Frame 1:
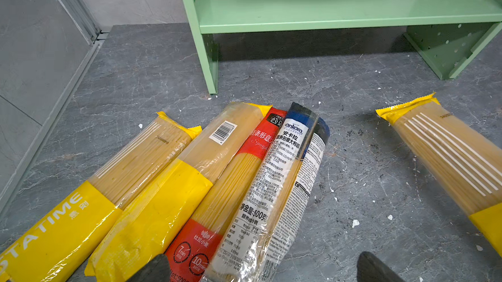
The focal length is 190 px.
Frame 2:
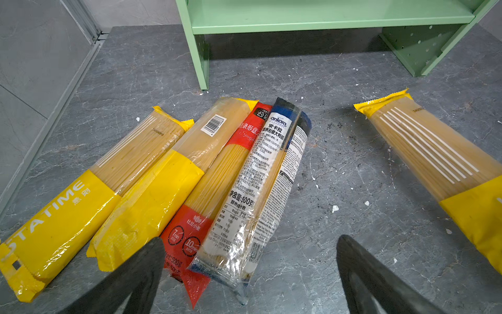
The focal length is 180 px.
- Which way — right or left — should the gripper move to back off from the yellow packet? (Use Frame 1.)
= right
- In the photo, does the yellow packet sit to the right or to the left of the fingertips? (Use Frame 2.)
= left
